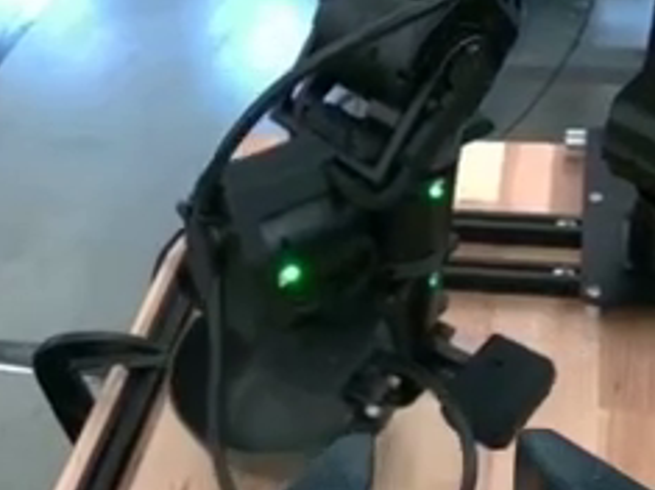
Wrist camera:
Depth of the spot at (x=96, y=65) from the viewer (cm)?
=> 282.8 cm
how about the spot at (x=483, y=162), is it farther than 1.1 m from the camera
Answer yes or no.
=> no
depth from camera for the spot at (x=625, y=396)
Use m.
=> 0.613 m
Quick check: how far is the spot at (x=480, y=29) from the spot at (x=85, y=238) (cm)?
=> 194.9 cm
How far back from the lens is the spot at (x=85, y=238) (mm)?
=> 2215 mm
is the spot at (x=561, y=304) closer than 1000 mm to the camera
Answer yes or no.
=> yes
